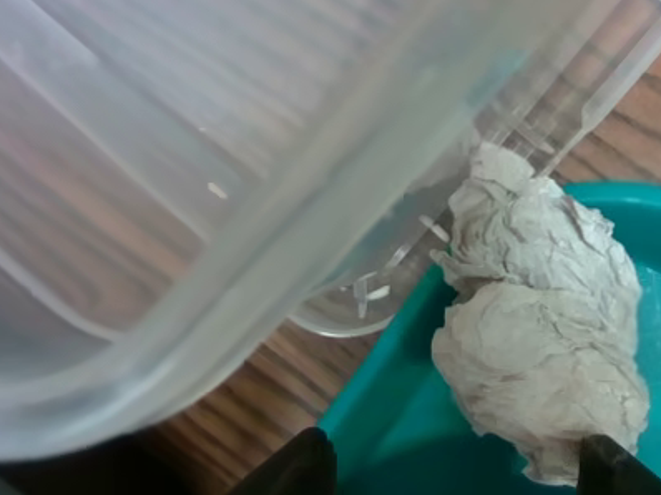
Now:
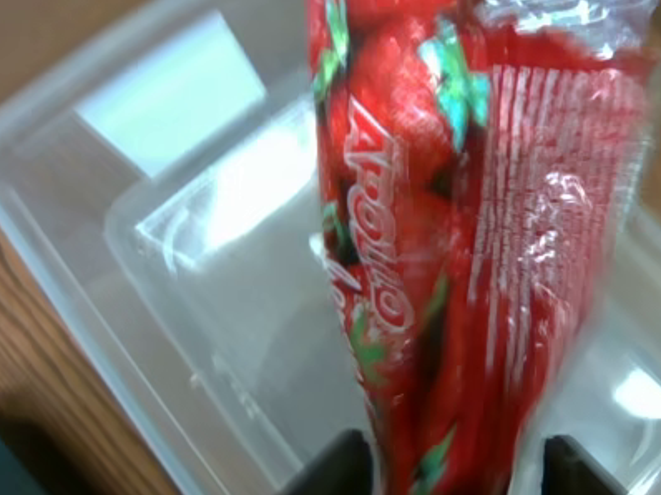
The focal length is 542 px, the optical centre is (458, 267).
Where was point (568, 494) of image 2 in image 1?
on the gripper
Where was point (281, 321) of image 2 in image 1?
out of view
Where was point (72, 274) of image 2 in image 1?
out of view
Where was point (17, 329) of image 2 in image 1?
out of view
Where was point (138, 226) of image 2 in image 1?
out of view
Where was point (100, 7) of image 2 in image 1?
out of view
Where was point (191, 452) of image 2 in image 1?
out of view
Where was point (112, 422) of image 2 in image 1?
out of view
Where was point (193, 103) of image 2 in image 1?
out of view
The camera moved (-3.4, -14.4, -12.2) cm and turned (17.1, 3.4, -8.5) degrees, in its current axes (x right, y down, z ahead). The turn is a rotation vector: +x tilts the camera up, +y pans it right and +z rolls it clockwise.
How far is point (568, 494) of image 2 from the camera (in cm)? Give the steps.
In image 1: it moves with the camera, so can't triangulate
Depth by eye ≈ 7.2 cm
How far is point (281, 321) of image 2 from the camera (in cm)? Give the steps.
In image 1: out of view, so can't triangulate
Depth by eye ≈ 30.7 cm
